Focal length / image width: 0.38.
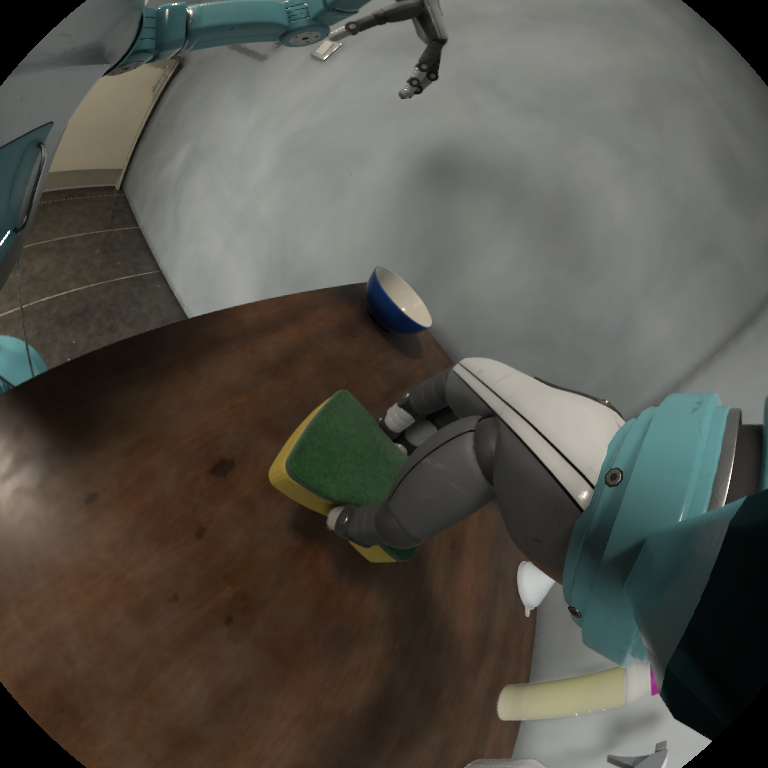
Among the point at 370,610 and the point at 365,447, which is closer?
the point at 365,447

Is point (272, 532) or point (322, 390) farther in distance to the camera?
point (322, 390)

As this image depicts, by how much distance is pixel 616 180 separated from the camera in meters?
0.41

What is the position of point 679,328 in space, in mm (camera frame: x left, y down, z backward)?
(-763, -143, -469)

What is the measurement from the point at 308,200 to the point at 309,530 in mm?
835

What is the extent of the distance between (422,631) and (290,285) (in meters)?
0.90

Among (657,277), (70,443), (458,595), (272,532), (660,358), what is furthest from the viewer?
(660,358)

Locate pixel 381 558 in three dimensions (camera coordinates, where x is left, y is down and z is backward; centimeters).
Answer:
(0.1, 10.2, -15.0)

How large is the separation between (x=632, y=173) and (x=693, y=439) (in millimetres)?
831

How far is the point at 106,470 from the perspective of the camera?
0.13 metres

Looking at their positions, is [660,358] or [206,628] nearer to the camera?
[206,628]

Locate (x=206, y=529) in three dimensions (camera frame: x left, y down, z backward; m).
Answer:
(0.125, 0.103, -0.162)

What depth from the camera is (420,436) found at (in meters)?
0.18

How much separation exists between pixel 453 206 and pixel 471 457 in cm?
69.9

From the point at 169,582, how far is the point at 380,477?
0.522ft

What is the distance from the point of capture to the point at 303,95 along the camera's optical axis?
22.49 inches

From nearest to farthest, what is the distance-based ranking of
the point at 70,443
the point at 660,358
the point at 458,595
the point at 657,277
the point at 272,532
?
the point at 70,443 < the point at 272,532 < the point at 458,595 < the point at 657,277 < the point at 660,358

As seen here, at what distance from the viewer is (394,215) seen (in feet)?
2.15

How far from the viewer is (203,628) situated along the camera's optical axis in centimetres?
11.6

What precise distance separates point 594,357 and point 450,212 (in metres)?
0.50

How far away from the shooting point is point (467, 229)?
2.002 ft

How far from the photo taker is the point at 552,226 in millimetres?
531

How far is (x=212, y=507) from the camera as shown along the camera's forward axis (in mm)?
175
